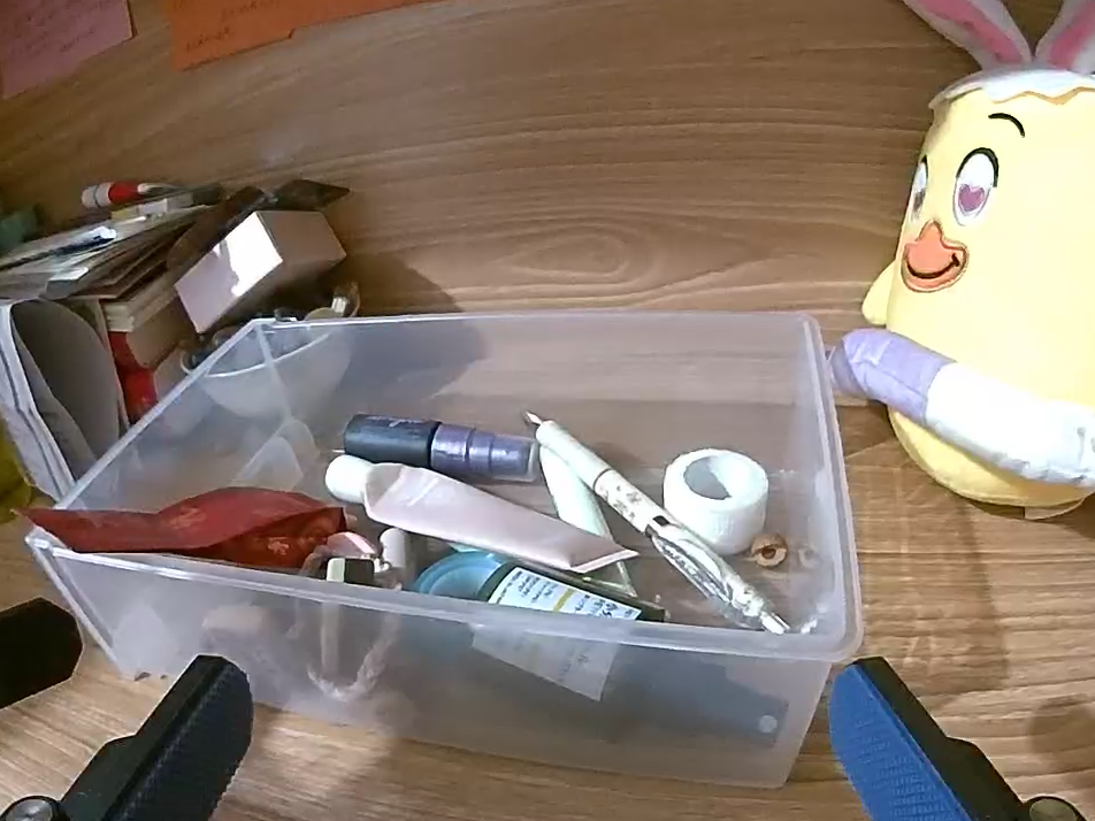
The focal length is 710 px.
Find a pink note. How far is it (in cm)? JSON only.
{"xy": [60, 15], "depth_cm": 33.0}
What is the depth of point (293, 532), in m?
0.26
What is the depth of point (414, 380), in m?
0.32
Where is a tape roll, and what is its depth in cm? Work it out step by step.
Position in the image: (711, 492)
Opposite edges: (677, 458), (763, 528)
Apparent size = √((763 - 677)² + (528 - 458)²) = 111 px
Real size ≈ 4.2 cm
Distance = focal length × real size / apparent size = 710 × 4.2 / 111 = 26.9 cm
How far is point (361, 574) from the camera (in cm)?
23.8
